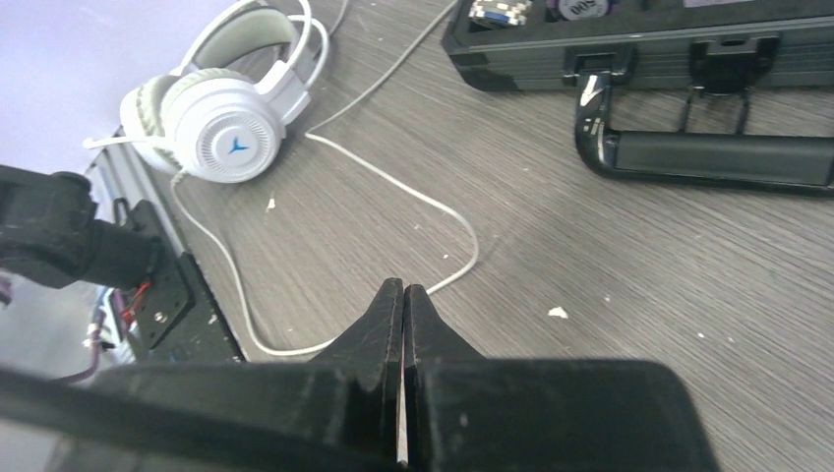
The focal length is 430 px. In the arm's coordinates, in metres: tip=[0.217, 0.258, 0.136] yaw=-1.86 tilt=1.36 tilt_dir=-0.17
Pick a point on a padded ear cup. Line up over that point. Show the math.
Padded ear cup: pixel (151, 90)
Spot straight below the gripper: (507, 354)
Error right in the picture ≈ -0.275 m
Error up in the picture ≈ 0.244 m
Picture right, in the arm's axes = (cos(yaw), sin(yaw)) = (cos(-1.86), sin(-1.86)) = (-0.285, -0.958)
Picture up, in the arm's axes = (-sin(yaw), cos(yaw)) = (0.958, -0.285)
Move = error right × picture right + error up × picture up = -0.275 × (-0.285, -0.958) + 0.244 × (0.958, -0.285) = (0.312, 0.194) m
Goal = tip + move = (0.217, 0.258) + (0.312, 0.194) = (0.529, 0.452) m
Distance to move = √(0.312² + 0.194²) = 0.367 m
Already lined up (within 0.02 m)? 0.367 ≥ 0.02, so no
